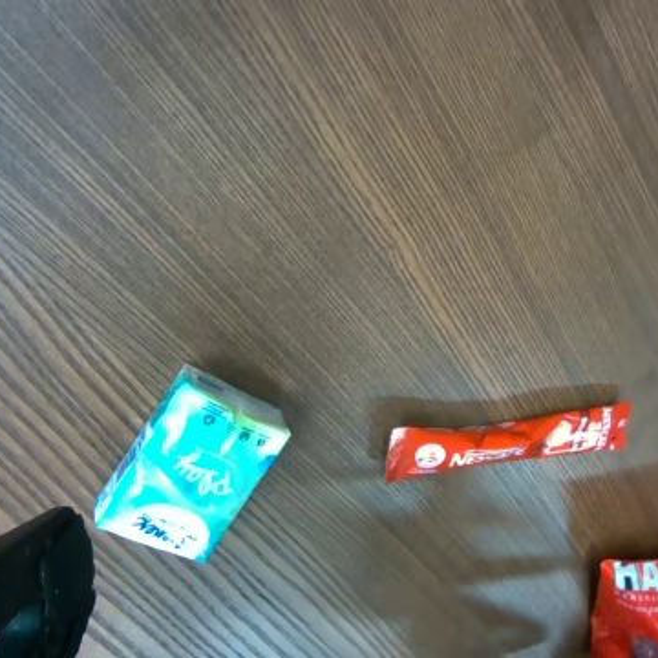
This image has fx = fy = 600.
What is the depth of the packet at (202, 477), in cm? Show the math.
Physical span ≈ 5.1 cm
Edges: (139, 436), (242, 503)
Span in pixels = √((242 - 139)² + (503 - 436)²) = 123 px
Depth = focal length · physical span / span in pixels = 600 · 5.1 / 123 = 24.9 cm
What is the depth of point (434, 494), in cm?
32.9
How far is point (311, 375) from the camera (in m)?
0.28
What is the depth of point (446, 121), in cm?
26.5
